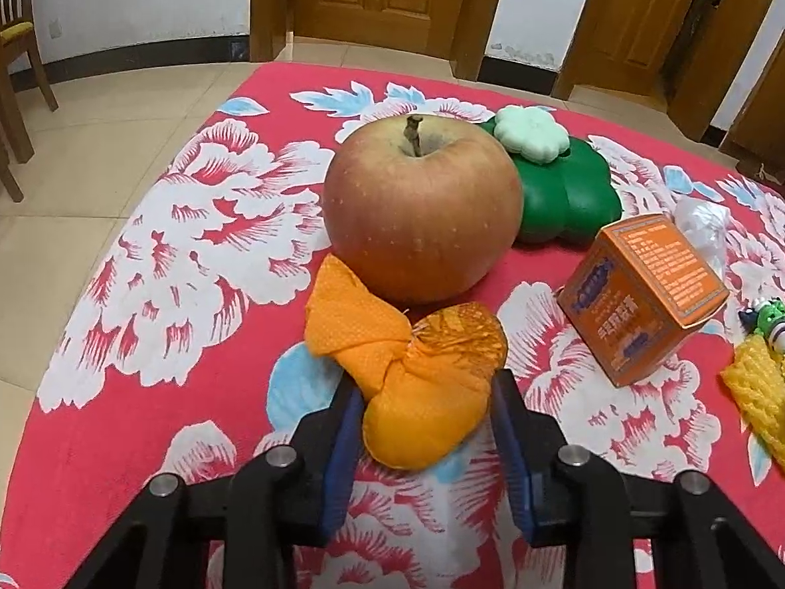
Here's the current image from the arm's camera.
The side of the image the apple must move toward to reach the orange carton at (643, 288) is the right.
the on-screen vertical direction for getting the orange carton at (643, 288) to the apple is up
